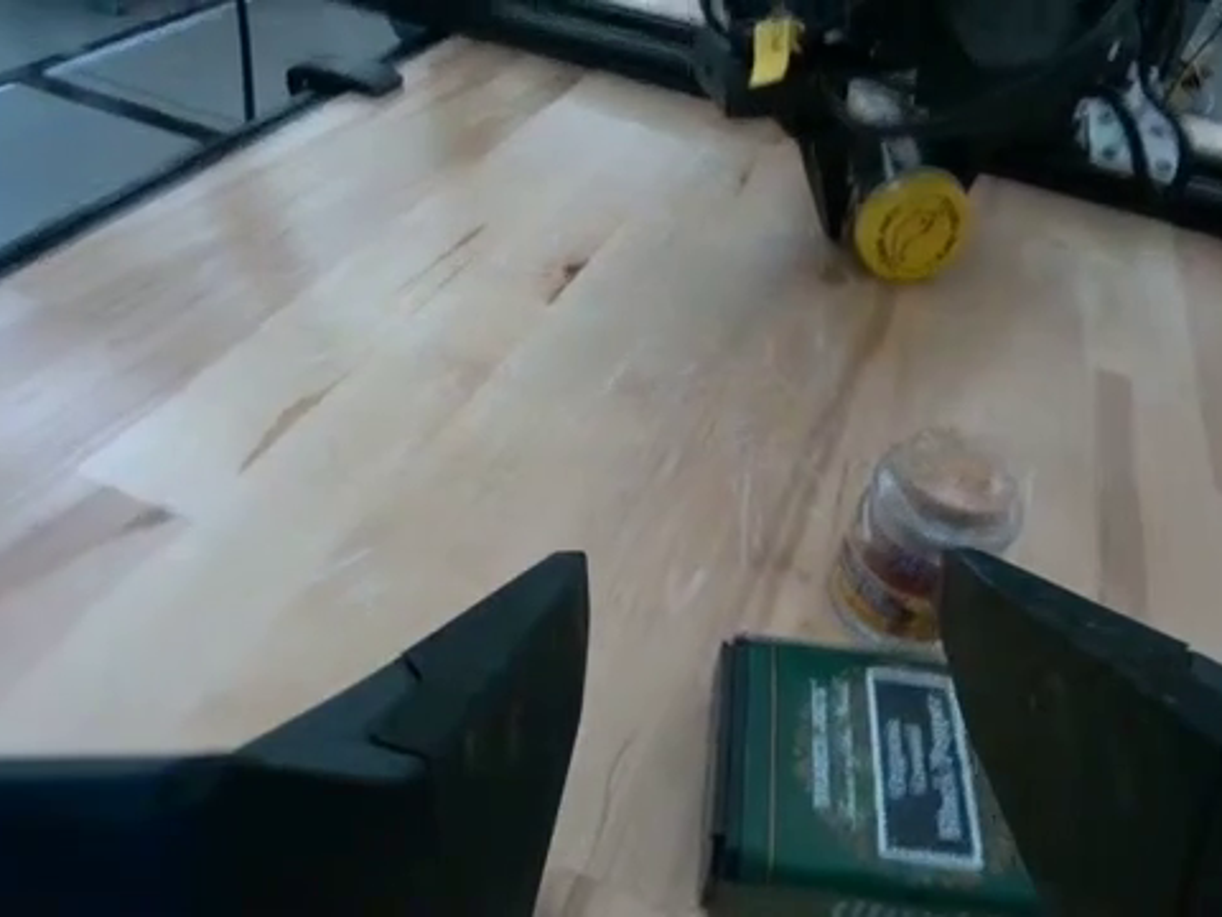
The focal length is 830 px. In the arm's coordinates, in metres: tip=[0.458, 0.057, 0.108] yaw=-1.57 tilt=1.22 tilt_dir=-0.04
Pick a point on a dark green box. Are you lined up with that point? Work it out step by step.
Dark green box: pixel (877, 762)
Where the gripper would land, going straight down: (669, 913)
Error right in the picture ≈ 0.041 m
Error up in the picture ≈ 0.020 m
Picture right, in the arm's axes = (cos(yaw), sin(yaw)) = (cos(-1.57), sin(-1.57)) = (0.001, -1.000)
Picture up, in the arm's axes = (-sin(yaw), cos(yaw)) = (1.000, 0.001)
Move = error right × picture right + error up × picture up = 0.041 × (0.001, -1.000) + 0.020 × (1.000, 0.001) = (0.020, -0.041) m
Target = tip + move = (0.458, 0.057) + (0.020, -0.041) = (0.478, 0.016) m
Distance to move = √(0.020² + (-0.041)²) = 0.046 m
Lined up (within 0.02 m)? 0.046 ≥ 0.02, so no
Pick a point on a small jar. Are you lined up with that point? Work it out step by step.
Small jar: pixel (925, 531)
Where the gripper would land, going straight down: (669, 913)
Error right in the picture ≈ 0.057 m
Error up in the picture ≈ 0.073 m
Picture right, in the arm's axes = (cos(yaw), sin(yaw)) = (cos(-1.57), sin(-1.57)) = (0.001, -1.000)
Picture up, in the arm's axes = (-sin(yaw), cos(yaw)) = (1.000, 0.001)
Move = error right × picture right + error up × picture up = 0.057 × (0.001, -1.000) + 0.073 × (1.000, 0.001) = (0.073, -0.057) m
Target = tip + move = (0.458, 0.057) + (0.073, -0.057) = (0.531, 0.000) m
Distance to move = √(0.073² + (-0.057)²) = 0.093 m
Lined up (within 0.02 m)? 0.093 ≥ 0.02, so no
